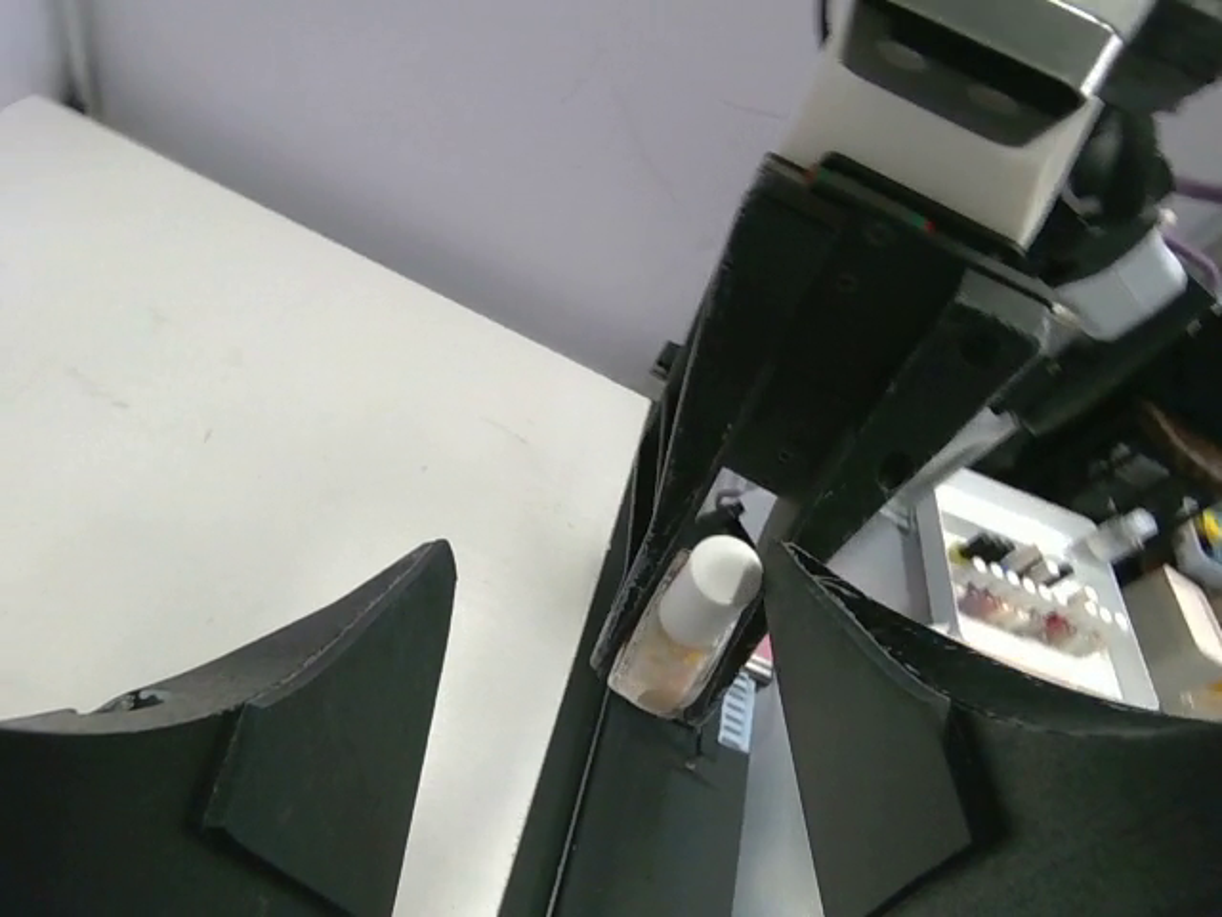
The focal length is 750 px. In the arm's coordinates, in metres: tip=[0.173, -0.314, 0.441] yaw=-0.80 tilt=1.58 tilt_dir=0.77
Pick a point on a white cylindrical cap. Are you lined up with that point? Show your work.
White cylindrical cap: pixel (718, 581)
Spot straight below the gripper: (337, 913)
Offset right in the picture ≈ 0.028 m
Offset up in the picture ≈ 0.003 m
Picture right, in the arm's axes = (cos(yaw), sin(yaw)) = (cos(-0.80), sin(-0.80)) = (0.697, -0.717)
Picture up, in the arm's axes = (-sin(yaw), cos(yaw)) = (0.717, 0.697)
Move = offset right × picture right + offset up × picture up = 0.028 × (0.697, -0.717) + 0.003 × (0.717, 0.697) = (0.022, -0.018) m
Goal = tip + move = (0.173, -0.314) + (0.022, -0.018) = (0.195, -0.332) m
Distance to move = √(0.022² + (-0.018)²) = 0.028 m
Lined up (within 0.02 m)? 0.028 ≥ 0.02, so no
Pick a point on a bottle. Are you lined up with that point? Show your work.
Bottle: pixel (669, 658)
Spot straight below the gripper: (337, 913)
Offset right in the picture ≈ 0.028 m
Offset up in the picture ≈ -0.002 m
Picture right, in the arm's axes = (cos(yaw), sin(yaw)) = (cos(-0.80), sin(-0.80)) = (0.697, -0.717)
Picture up, in the arm's axes = (-sin(yaw), cos(yaw)) = (0.717, 0.697)
Move = offset right × picture right + offset up × picture up = 0.028 × (0.697, -0.717) + (-0.002) × (0.717, 0.697) = (0.018, -0.021) m
Goal = tip + move = (0.173, -0.314) + (0.018, -0.021) = (0.191, -0.335) m
Distance to move = √(0.018² + (-0.021)²) = 0.028 m
Lined up (within 0.02 m)? 0.028 ≥ 0.02, so no
